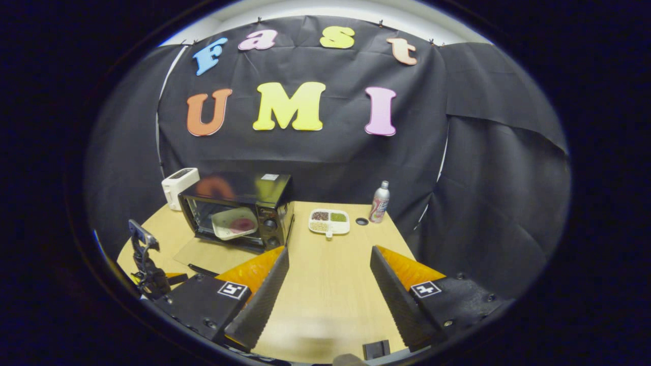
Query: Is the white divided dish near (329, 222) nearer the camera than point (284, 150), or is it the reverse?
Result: The white divided dish near (329, 222)
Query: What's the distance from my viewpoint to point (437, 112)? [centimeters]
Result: 64.9 centimeters
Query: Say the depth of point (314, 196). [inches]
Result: 33.4 inches
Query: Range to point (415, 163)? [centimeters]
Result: 76.9 centimeters
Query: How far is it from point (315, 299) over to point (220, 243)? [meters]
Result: 0.375 meters
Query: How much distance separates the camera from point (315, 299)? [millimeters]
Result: 306 millimeters
